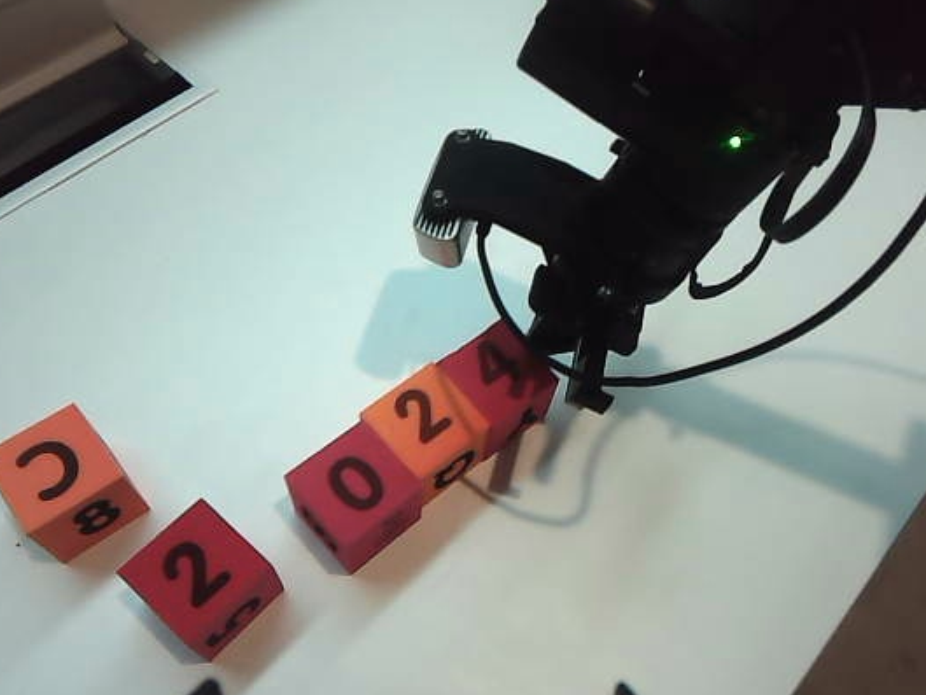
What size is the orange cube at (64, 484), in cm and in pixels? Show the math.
True size: about 6.9 cm
Edge pixels: (28, 428), (100, 540)
Apparent size = sqrt((100 - 28)^2 + (540 - 428)^2) = 133 px
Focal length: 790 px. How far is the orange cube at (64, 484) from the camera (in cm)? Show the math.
Depth = focal length * true size / apparent size = 790 * 6.9 / 133 = 41.0 cm
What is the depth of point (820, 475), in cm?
49.4
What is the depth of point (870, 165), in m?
0.624
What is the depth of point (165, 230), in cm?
52.5
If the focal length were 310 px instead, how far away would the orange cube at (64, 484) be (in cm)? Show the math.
Depth = focal length * true size / apparent size = 310 * 6.9 / 133 = 16.1 cm
